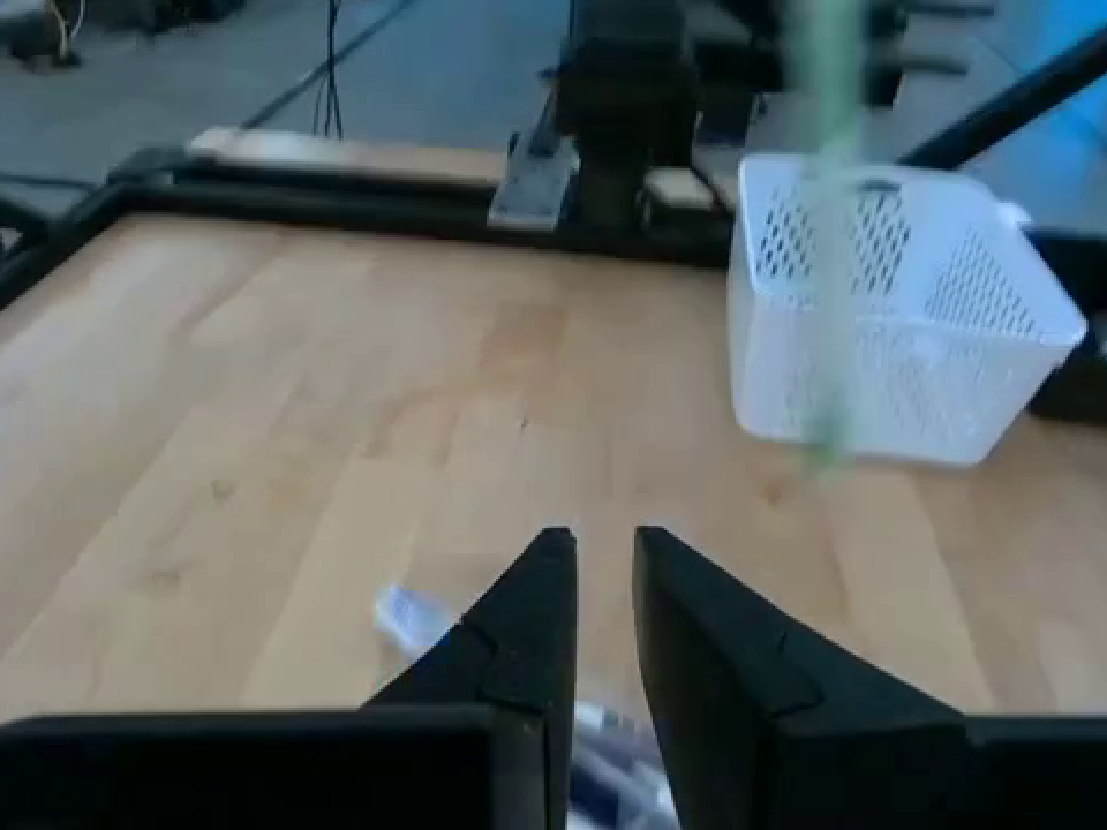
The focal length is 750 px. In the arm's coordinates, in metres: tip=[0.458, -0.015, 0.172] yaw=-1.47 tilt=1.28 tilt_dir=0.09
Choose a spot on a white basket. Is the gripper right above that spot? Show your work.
White basket: at (972, 344)
Spot straight below the gripper: below the image
Offset right in the image ≈ 0.187 m
Offset up in the image ≈ 0.205 m
Image right, in the arm's axes = (cos(yaw), sin(yaw)) = (cos(-1.47), sin(-1.47)) = (0.101, -0.995)
Image up, in the arm's axes = (-sin(yaw), cos(yaw)) = (0.995, 0.101)
Move = offset right × image right + offset up × image up = 0.187 × (0.101, -0.995) + 0.205 × (0.995, 0.101) = (0.223, -0.165) m
New position = tip + move = (0.458, -0.015) + (0.223, -0.165) = (0.681, -0.180) m
Distance to move = √(0.223² + (-0.165)²) = 0.277 m
Lined up (within 0.02 m)? 0.277 ≥ 0.02, so no
